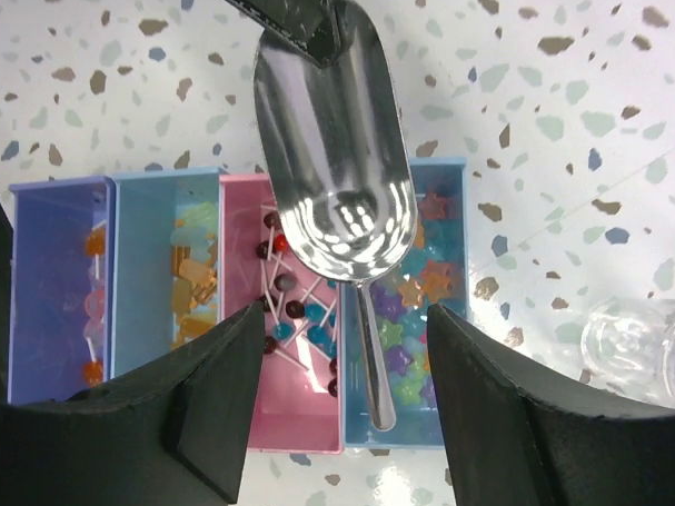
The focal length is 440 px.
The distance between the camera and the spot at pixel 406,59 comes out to 33.9 centimetres.
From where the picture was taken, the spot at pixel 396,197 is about 17.8 centimetres away.
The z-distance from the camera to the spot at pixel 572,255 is 30.6 centimetres.
